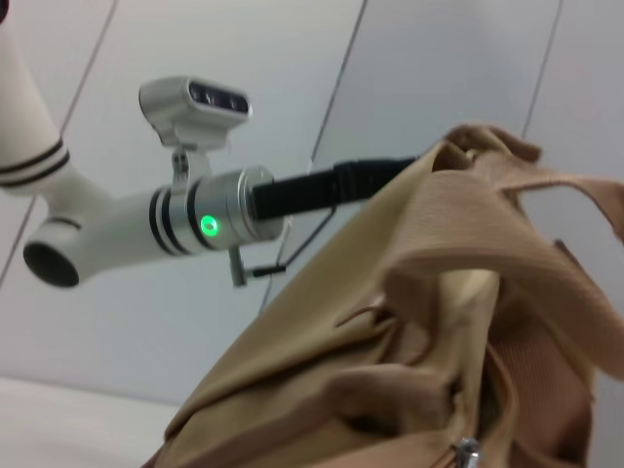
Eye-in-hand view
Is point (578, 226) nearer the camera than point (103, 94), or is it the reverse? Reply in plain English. Checking point (578, 226) against point (103, 94), the one with less depth is point (578, 226).
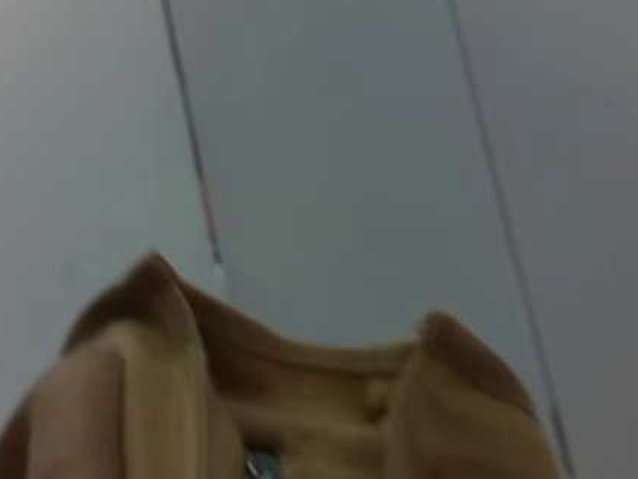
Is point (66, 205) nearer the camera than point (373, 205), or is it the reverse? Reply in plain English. Checking point (66, 205) against point (373, 205), the one with less depth is point (373, 205).
